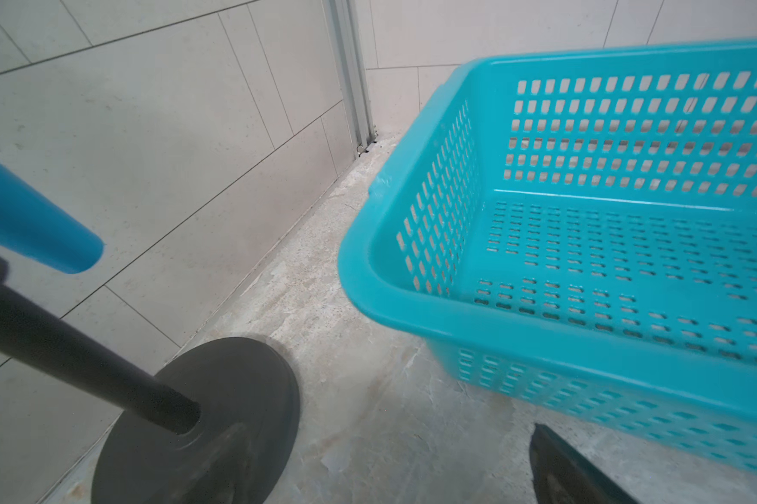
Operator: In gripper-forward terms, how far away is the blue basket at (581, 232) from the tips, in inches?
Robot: Looks like 6.3in.
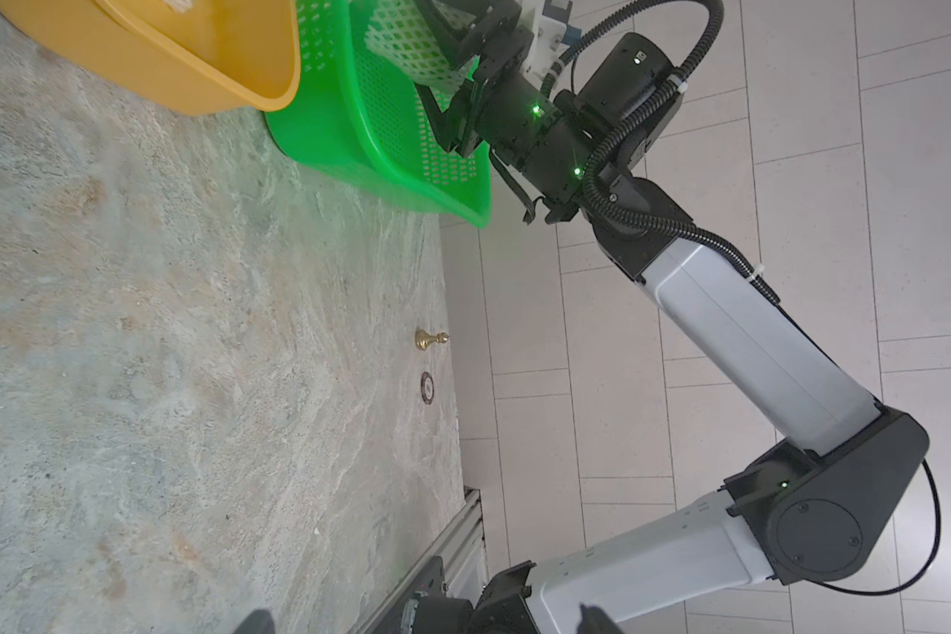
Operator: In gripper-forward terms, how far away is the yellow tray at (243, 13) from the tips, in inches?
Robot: Looks like 11.4in.
